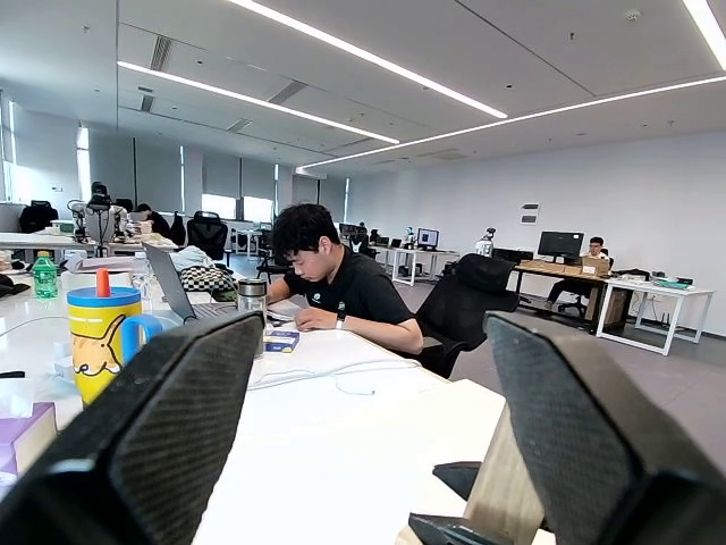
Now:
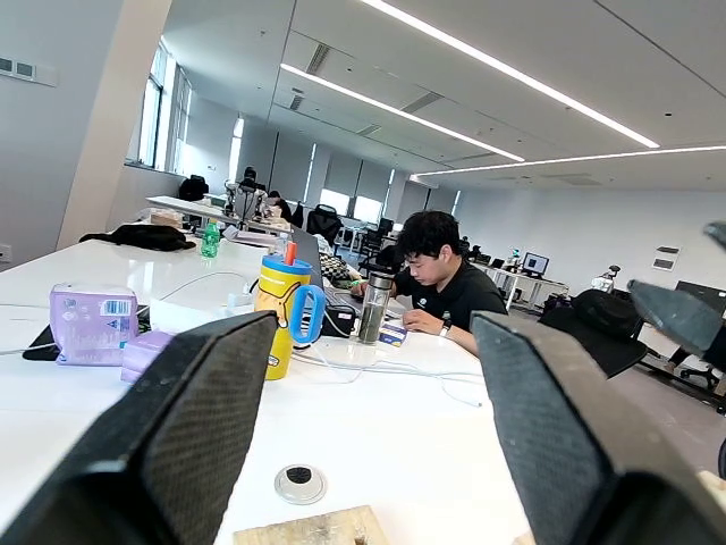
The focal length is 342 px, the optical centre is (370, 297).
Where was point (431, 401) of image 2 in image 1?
[323, 403]
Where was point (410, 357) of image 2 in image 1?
[303, 360]
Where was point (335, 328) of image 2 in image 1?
hidden
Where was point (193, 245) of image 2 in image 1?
[25, 288]
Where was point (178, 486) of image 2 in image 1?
on the gripper
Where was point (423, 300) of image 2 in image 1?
[317, 295]
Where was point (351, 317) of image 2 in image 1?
hidden
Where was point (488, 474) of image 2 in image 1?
[378, 466]
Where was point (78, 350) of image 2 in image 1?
out of view
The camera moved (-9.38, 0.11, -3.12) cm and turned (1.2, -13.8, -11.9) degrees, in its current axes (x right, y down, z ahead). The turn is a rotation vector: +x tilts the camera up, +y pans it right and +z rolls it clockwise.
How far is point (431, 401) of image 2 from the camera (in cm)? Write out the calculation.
In image 1: (323, 403)
Lens distortion: small
Corrected for the turn = (323, 403) rotated by (-1.2, 13.8, 11.9) degrees = (384, 406)
Shift in x = 384 − 431 = -47 px
Pixels from centre = 384 − 370 = 14 px
Depth = (focal length × move right − pixels from centre × move ahead) ÷ shift = (342 × (-9.38) − 14 × (-3.12)) ÷ (-47) = (-3207.96 − (-43.68)) ÷ (-47) = -3164.28 ÷ (-47) = 67.3 cm
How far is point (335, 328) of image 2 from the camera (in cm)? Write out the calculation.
In image 1: hidden, so can't triangulate
Depth by eye ≈ 86.1 cm
